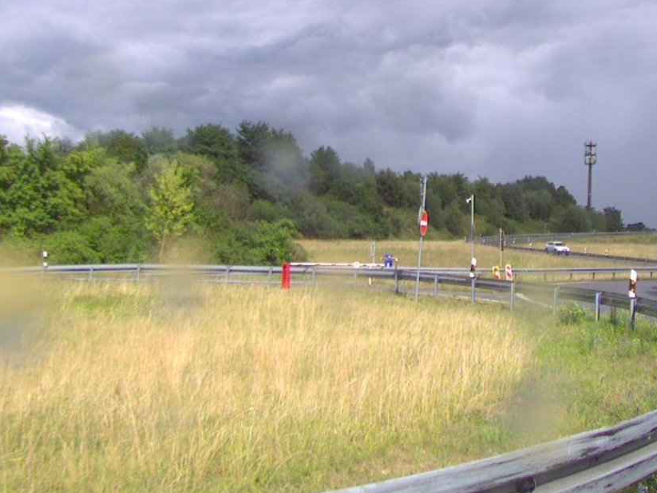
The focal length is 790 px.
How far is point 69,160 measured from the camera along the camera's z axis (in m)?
53.8

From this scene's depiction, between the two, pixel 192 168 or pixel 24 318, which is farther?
pixel 192 168

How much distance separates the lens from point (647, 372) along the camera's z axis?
35.8ft

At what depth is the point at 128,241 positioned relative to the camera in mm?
51763

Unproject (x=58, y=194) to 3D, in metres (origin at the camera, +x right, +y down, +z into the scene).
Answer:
(-17.33, -3.19, 52.39)

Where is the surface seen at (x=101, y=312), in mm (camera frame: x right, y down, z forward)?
(-6754, 1929, 24118)

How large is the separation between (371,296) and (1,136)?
3528cm

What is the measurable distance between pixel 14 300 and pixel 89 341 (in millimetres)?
8873

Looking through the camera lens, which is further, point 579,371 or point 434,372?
point 579,371

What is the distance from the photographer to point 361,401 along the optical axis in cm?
862

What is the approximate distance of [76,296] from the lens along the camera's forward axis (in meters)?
27.7

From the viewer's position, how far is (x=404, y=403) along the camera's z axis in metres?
9.06

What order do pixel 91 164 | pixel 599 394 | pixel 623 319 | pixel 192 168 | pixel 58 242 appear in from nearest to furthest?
pixel 599 394, pixel 623 319, pixel 58 242, pixel 192 168, pixel 91 164

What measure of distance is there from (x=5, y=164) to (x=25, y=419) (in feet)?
161

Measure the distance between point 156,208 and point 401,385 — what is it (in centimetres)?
4192

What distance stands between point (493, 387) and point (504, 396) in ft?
0.72

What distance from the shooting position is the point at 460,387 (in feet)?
32.1

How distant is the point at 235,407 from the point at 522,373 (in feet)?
12.9

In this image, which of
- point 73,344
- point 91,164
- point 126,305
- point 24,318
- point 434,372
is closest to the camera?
point 434,372

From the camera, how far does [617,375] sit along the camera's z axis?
1068cm

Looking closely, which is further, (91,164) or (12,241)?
(91,164)

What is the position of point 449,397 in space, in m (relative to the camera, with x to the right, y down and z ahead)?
(1.44, 1.72, 9.27)

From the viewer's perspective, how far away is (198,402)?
908 cm
